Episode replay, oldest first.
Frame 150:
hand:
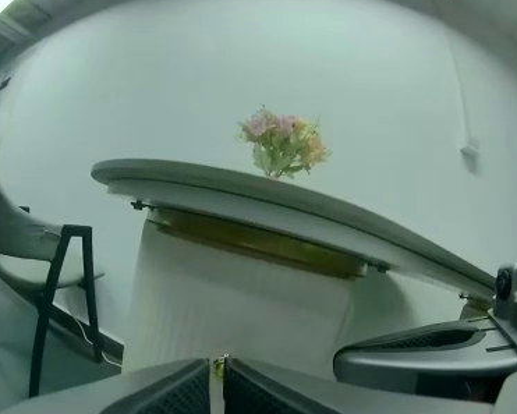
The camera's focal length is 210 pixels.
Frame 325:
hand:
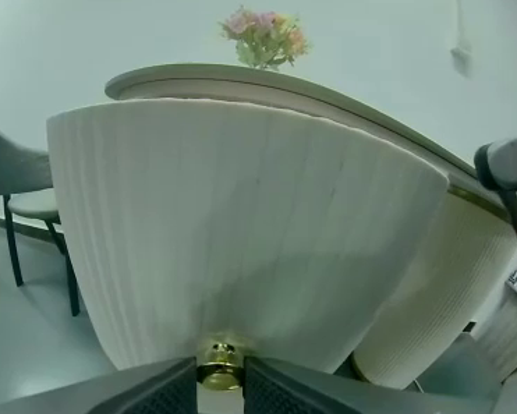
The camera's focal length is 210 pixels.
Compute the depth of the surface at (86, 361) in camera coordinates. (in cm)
45.9 cm.

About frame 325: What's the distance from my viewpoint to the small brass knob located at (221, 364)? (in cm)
8.1 cm, roughly.

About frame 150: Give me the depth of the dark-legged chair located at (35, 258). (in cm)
40.0 cm, roughly.

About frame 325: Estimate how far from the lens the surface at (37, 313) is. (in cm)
The surface at (37, 313) sits about 53.8 cm away.

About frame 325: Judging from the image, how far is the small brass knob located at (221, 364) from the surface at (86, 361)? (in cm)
Around 83.1 cm.

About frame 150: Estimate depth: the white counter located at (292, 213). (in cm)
15.0 cm, roughly.

